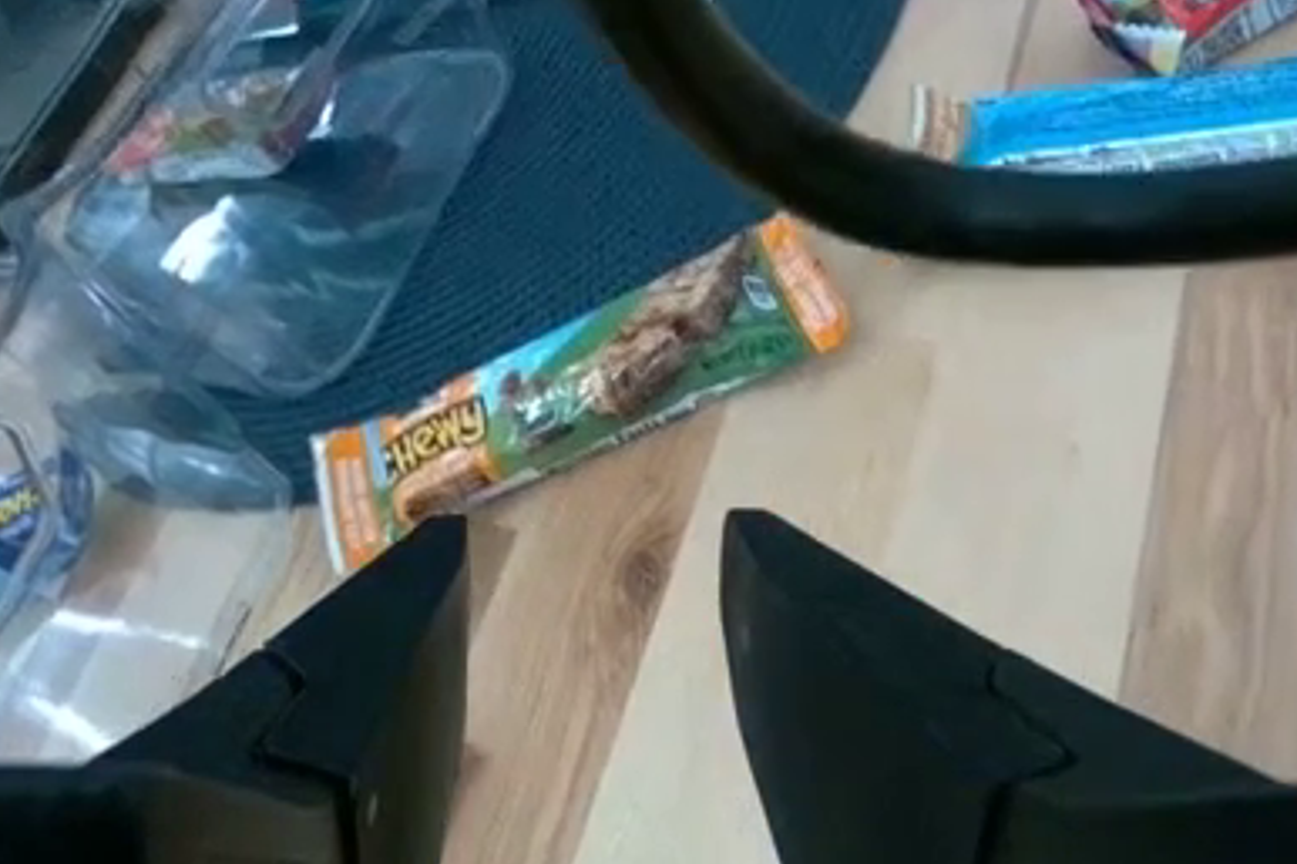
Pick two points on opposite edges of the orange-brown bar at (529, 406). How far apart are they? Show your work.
Real size ≈ 13.8 cm
Opposite edges: (324, 500), (826, 272)
Size in pixels = √((826 − 324)² + (500 − 272)²) = 551 px
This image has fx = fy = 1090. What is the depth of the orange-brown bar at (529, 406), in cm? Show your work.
Distance from the camera = focal length × real size ÷ size in pixels = 1090 × 13.8 ÷ 551 = 27.3 cm
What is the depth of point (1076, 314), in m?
0.22
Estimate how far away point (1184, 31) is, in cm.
22.8
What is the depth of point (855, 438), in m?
0.23
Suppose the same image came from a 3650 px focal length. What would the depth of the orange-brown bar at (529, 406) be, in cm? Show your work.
Distance from the camera = focal length × real size ÷ size in pixels = 3650 × 13.8 ÷ 551 = 91.4 cm
